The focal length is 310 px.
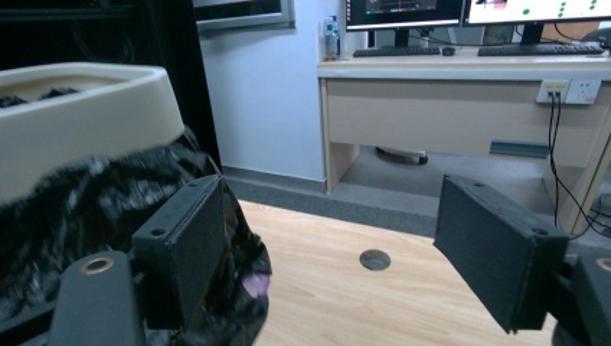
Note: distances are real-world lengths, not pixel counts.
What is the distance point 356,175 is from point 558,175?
1002 millimetres

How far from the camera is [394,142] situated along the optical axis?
1.55 meters

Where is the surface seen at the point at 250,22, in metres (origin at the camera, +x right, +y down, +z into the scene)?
(-0.272, -0.751, 1.556)

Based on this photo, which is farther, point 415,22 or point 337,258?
point 415,22

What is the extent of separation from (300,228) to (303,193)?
1.26 metres

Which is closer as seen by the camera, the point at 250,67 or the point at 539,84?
the point at 539,84

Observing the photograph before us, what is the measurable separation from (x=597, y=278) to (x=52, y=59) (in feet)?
5.50

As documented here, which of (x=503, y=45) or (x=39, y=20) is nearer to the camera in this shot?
(x=39, y=20)

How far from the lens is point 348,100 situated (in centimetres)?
155.3

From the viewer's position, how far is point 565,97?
3.728 feet

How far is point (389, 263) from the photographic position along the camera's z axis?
1.615 feet

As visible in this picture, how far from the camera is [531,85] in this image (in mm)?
1180

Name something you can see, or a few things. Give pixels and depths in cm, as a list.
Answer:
- desk (461,108): 133.3 cm

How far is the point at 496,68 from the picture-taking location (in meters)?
1.20

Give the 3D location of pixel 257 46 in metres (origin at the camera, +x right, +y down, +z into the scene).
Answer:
(-0.245, -0.652, 1.615)

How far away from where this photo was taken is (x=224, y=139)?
2.03 m

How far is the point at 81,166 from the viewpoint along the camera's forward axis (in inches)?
5.52

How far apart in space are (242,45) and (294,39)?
1.028 ft
